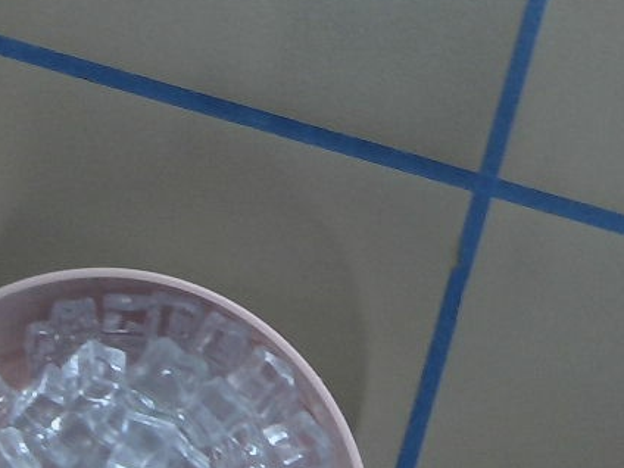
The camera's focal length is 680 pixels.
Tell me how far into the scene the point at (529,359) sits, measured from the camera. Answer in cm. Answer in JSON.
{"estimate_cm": 36.1}
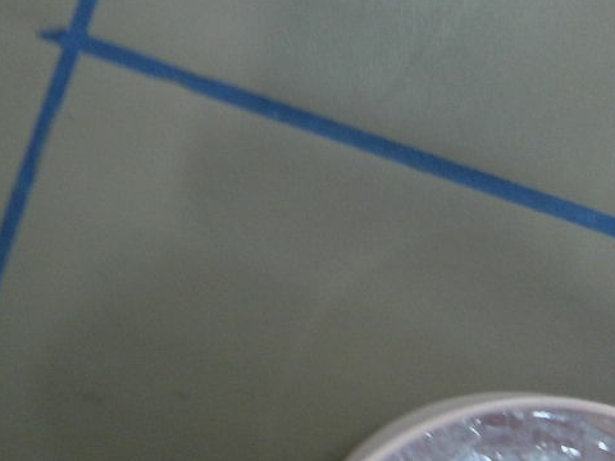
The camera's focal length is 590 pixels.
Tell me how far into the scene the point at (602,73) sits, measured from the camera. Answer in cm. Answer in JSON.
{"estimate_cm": 31.4}
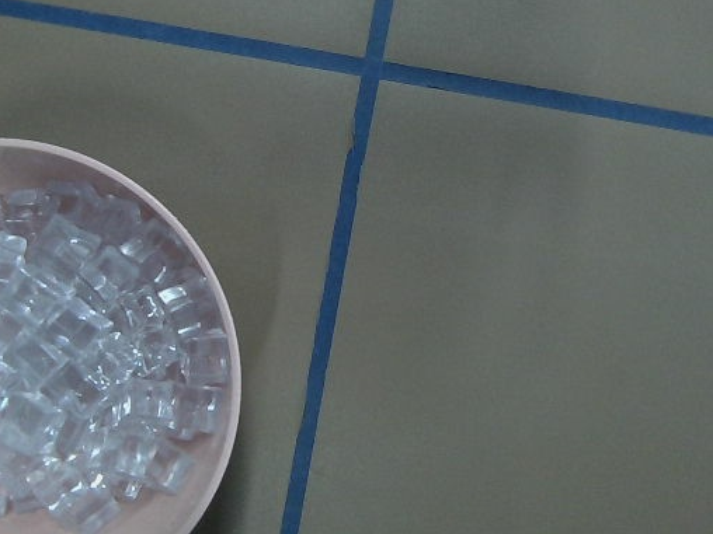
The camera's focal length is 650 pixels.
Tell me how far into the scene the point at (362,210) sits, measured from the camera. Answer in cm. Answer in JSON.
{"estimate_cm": 36.0}
